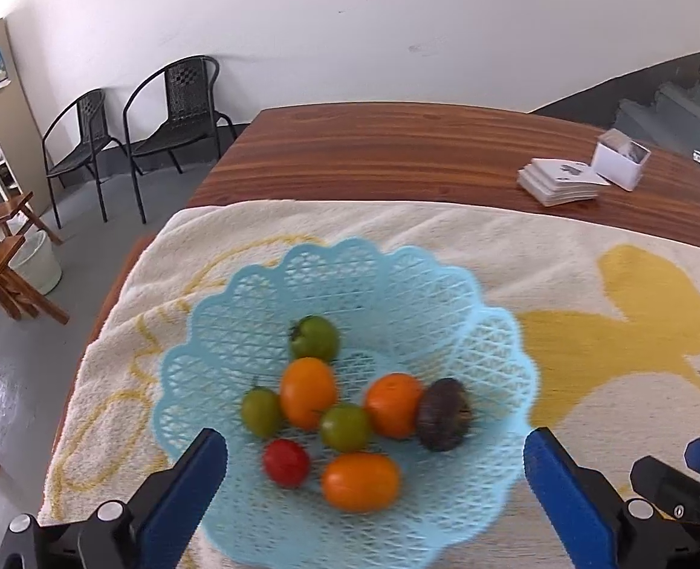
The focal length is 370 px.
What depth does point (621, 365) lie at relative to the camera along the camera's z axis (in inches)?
9.05

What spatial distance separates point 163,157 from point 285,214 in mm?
2294

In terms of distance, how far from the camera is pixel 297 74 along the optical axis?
169.0 cm

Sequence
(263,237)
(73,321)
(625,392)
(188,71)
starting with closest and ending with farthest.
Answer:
(625,392) < (263,237) < (73,321) < (188,71)

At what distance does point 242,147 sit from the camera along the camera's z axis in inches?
21.38

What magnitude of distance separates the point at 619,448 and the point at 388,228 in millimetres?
273

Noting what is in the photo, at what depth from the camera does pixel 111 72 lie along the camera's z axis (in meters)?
1.709

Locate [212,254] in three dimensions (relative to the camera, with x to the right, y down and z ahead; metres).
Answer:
(-0.137, -0.032, 0.353)

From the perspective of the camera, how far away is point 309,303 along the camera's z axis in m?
0.267

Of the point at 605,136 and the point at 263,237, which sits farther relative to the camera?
the point at 605,136

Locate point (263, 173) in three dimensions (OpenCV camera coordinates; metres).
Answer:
(-0.114, -0.148, 0.470)

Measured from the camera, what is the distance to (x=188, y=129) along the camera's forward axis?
1.697 meters

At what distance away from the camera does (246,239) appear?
363 millimetres

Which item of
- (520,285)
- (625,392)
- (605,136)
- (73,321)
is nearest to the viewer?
(625,392)

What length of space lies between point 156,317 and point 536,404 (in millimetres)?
298

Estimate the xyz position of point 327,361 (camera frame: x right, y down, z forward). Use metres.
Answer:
(-0.015, 0.050, 0.240)

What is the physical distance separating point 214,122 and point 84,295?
106.8cm

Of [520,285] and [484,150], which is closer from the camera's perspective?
[520,285]

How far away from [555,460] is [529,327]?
0.200 meters

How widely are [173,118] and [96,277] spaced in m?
0.990

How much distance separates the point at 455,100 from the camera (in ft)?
5.437

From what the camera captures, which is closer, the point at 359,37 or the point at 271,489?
the point at 271,489

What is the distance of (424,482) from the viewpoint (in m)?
0.183
